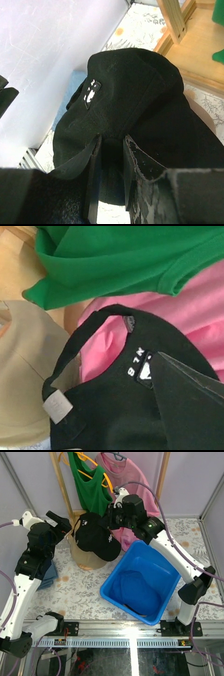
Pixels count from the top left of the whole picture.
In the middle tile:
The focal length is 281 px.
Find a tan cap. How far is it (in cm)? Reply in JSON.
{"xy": [12, 377], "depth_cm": 29.1}
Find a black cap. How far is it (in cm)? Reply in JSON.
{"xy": [131, 435], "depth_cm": 19.7}
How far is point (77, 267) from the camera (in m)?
0.499
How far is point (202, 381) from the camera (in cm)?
10.1
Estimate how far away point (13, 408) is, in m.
0.293
